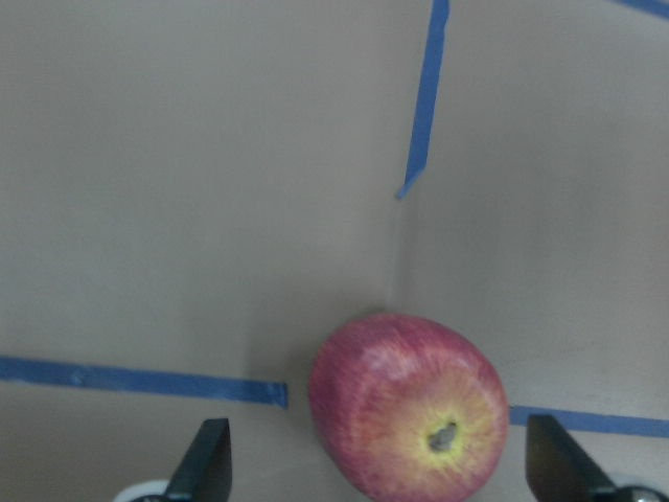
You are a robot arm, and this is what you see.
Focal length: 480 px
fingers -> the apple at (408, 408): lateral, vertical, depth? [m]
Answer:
right by 0.013 / up by 0.001 / forward by 0.011
